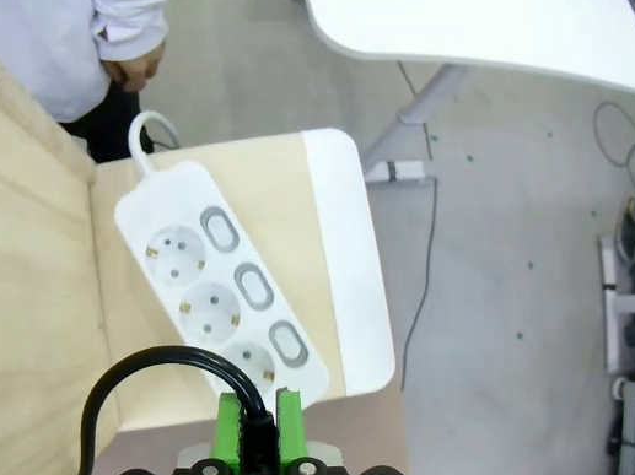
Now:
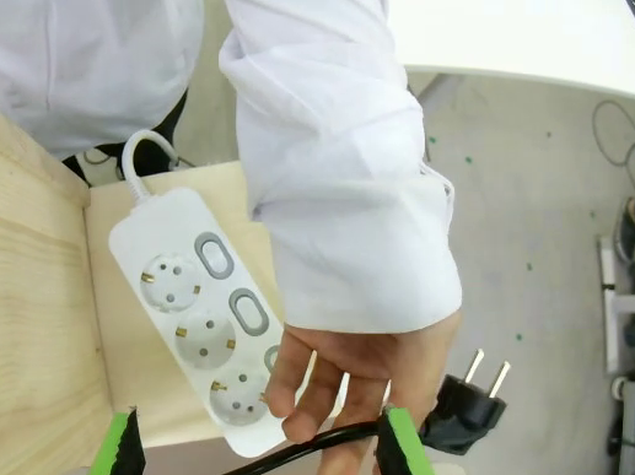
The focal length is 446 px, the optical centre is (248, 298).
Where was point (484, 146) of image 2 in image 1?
[485, 145]
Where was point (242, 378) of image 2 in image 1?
[246, 355]
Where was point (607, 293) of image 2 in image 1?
[608, 293]
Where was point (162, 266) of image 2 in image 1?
[167, 242]
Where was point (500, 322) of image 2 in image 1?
[500, 320]
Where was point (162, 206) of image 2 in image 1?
[169, 181]
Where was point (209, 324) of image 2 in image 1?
[213, 300]
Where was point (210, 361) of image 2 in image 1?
[214, 337]
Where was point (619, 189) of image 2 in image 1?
[620, 190]
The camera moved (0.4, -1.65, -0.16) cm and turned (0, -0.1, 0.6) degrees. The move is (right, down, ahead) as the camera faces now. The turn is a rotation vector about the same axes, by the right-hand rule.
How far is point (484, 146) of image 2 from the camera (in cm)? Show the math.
Same point in image 1: (485, 145)
Lens distortion: too large to triangulate
Depth ≈ 135.9 cm
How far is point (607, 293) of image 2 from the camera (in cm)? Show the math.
Same point in image 1: (608, 293)
Lens distortion: too large to triangulate
Depth ≈ 133.3 cm
